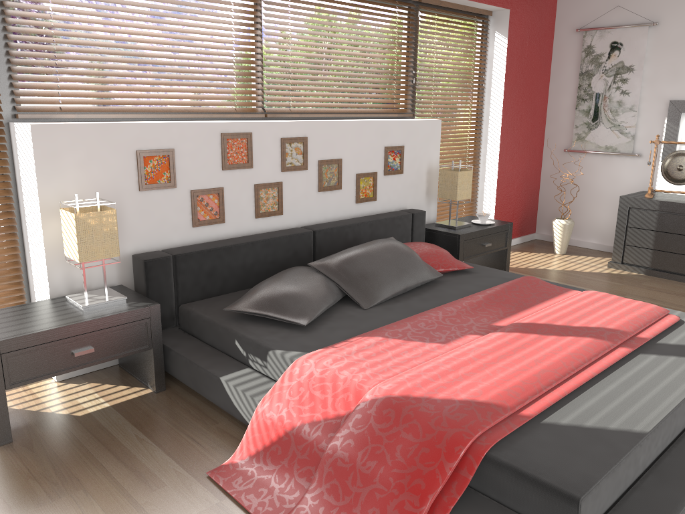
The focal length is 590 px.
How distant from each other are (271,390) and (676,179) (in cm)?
398

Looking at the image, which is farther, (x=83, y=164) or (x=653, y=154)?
(x=653, y=154)

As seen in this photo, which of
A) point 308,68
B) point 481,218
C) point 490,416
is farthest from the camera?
point 481,218

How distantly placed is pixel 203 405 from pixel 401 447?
1135mm

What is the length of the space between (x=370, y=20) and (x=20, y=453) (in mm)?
3393

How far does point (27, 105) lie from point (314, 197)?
65.3 inches

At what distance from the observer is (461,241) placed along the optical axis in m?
4.21

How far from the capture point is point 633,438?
1824 millimetres

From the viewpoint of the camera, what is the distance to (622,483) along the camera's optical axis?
1731 millimetres

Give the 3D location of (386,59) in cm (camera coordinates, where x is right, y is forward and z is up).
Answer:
(33, 445, 148)

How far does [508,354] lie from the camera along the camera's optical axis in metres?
2.32

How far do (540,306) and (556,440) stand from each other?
4.01 ft

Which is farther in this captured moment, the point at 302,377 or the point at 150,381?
the point at 150,381

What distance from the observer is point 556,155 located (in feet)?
18.9

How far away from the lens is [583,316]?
275 cm

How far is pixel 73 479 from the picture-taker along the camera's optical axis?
82.6 inches

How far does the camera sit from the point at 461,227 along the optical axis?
441 cm

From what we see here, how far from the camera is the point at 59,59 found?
290 cm

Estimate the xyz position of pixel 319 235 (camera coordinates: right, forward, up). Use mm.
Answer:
(-140, 3599, 128)

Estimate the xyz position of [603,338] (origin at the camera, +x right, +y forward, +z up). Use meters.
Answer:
(1.10, 2.49, -0.34)

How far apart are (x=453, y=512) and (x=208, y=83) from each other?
269 cm

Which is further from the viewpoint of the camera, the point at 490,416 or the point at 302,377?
the point at 302,377

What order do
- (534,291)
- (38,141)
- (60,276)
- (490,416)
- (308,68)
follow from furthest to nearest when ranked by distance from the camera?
(308,68) > (534,291) > (60,276) > (38,141) > (490,416)
